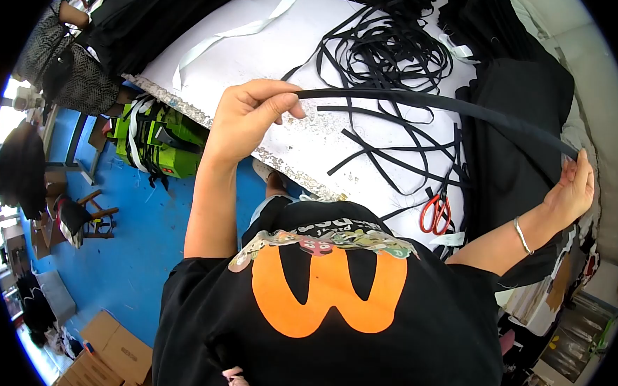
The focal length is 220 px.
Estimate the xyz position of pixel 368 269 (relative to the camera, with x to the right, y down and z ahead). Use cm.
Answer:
(5.7, 7.4, 19.3)

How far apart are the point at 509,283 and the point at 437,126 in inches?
19.41

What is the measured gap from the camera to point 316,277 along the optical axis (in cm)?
18.3

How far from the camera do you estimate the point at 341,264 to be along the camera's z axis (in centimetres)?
19.5

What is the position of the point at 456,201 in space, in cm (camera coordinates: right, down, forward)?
(42.5, 2.2, 51.3)

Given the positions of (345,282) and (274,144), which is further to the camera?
(274,144)

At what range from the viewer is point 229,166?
0.766 feet

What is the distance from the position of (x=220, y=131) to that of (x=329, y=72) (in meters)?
0.373

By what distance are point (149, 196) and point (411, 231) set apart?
165.9 centimetres

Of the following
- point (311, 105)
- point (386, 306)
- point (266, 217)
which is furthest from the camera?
point (311, 105)

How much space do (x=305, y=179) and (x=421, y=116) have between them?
350mm

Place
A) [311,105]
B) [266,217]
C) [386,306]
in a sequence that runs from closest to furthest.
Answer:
[386,306] → [266,217] → [311,105]

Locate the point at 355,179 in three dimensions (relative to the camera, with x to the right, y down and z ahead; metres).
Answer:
(0.107, -0.031, 0.483)

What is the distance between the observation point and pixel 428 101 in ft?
0.545

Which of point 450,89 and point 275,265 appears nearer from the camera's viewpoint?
point 275,265

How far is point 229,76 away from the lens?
456mm

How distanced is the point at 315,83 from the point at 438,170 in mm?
386

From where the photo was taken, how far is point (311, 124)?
18.60 inches

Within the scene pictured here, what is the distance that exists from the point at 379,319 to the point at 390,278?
43 millimetres

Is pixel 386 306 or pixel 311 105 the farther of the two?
pixel 311 105

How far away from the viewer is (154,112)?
0.702 metres

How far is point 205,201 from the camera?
24.9 centimetres

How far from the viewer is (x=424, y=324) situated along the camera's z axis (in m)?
0.149
